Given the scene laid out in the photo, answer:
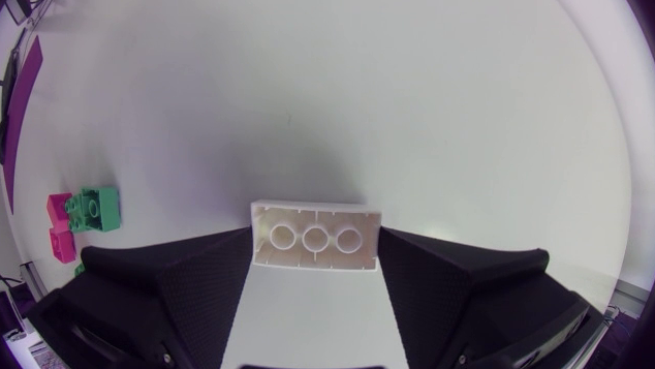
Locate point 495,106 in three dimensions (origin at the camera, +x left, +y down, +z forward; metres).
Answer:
(-0.121, -0.053, 0.130)

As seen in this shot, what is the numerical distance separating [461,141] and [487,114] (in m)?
0.033

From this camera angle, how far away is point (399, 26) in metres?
0.125

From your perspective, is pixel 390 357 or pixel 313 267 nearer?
pixel 313 267

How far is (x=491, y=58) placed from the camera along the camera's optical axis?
5.04 inches

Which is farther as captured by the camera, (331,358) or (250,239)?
(331,358)

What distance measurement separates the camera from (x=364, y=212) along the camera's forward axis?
11.9 cm

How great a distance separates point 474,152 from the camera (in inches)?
5.18

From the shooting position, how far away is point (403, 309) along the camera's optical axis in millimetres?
85

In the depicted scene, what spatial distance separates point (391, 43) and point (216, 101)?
0.115 m

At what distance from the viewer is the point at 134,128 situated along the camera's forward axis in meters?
0.124

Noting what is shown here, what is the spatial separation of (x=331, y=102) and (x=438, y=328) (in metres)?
0.119

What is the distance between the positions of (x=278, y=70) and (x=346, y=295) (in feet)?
0.465

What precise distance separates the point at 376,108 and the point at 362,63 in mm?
29

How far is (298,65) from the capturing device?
125 millimetres

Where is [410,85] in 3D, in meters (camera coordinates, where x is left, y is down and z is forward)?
(-0.051, -0.059, 0.128)

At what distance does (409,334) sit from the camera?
0.077 m

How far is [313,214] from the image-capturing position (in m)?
0.120

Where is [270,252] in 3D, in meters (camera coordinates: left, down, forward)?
(0.030, 0.037, 0.120)

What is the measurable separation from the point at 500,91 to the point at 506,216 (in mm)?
92
